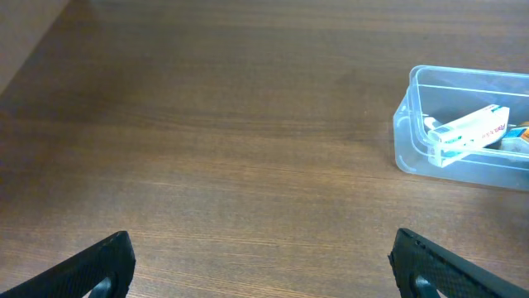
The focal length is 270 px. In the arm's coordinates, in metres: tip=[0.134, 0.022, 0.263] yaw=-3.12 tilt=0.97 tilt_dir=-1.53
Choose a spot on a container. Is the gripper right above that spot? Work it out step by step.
Container: pixel (450, 91)
Where the gripper would land: (269, 283)
Offset right in the image ≈ 0.265 m
Offset up in the image ≈ 0.247 m
Image right, in the arm's axes = (cos(yaw), sin(yaw)) = (cos(-3.12), sin(-3.12)) = (-1.000, -0.022)
Image up, in the arm's axes = (-sin(yaw), cos(yaw)) = (0.022, -1.000)
Move = offset right × image right + offset up × image up = 0.265 × (-1.000, -0.022) + 0.247 × (0.022, -1.000) = (-0.260, -0.253) m
New position = tip + move = (0.134, 0.022) + (-0.260, -0.253) = (-0.126, -0.231) m
Distance to move = √((-0.260)² + (-0.253)²) = 0.363 m
Lined up (within 0.02 m)? 0.363 ≥ 0.02, so no
